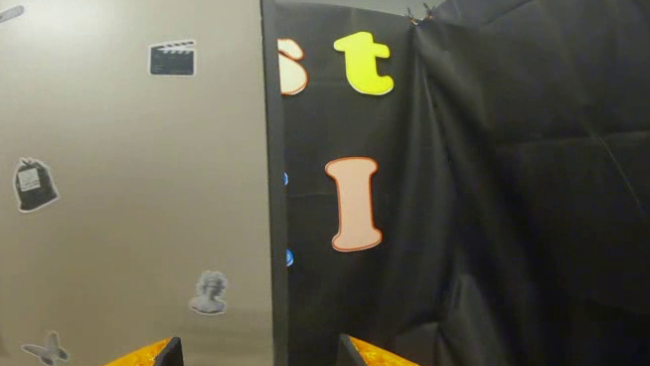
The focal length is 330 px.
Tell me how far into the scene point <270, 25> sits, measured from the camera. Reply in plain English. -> 297 mm.
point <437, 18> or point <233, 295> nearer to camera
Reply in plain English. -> Should be point <233, 295>.
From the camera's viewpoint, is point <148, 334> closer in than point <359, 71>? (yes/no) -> yes
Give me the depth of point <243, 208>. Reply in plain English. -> I'd say 274 mm.
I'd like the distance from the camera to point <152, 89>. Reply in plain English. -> 230 mm.
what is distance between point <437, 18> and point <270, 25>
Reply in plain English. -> About 880 mm.
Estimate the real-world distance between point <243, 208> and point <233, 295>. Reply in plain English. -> About 93 mm.
